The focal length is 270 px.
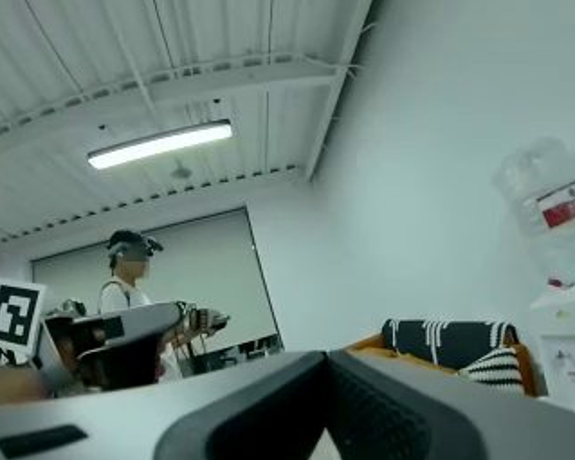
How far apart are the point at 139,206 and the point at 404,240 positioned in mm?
3508

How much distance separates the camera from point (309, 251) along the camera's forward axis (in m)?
3.660

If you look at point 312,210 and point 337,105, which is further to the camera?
point 312,210

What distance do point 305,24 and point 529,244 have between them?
78.90 inches

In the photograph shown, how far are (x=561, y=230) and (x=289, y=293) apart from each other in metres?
3.169

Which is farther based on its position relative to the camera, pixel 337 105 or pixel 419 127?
pixel 337 105

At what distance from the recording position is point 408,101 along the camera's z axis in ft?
4.999

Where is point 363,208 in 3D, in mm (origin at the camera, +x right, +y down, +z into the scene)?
(754, -216, 2623)

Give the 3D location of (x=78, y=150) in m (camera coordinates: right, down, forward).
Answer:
(-2.069, -0.739, 2.310)

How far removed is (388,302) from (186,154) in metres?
2.686

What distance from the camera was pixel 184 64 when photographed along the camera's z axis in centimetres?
180.7

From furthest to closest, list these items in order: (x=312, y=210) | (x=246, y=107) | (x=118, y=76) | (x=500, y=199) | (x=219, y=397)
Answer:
(x=312, y=210)
(x=246, y=107)
(x=118, y=76)
(x=500, y=199)
(x=219, y=397)

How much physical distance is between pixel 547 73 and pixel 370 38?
4.659 feet

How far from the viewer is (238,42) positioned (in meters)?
1.751

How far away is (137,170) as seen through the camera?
2974 mm

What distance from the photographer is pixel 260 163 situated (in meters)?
3.607

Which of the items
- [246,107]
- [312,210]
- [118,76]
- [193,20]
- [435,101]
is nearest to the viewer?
[435,101]

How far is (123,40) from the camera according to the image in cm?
141.8

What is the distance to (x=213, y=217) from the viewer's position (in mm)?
3949

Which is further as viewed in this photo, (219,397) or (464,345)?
(464,345)

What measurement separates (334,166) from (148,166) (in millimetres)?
2170

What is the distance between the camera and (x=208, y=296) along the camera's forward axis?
11.826 ft

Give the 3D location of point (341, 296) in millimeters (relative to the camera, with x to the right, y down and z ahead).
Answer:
(693, 880, 3443)
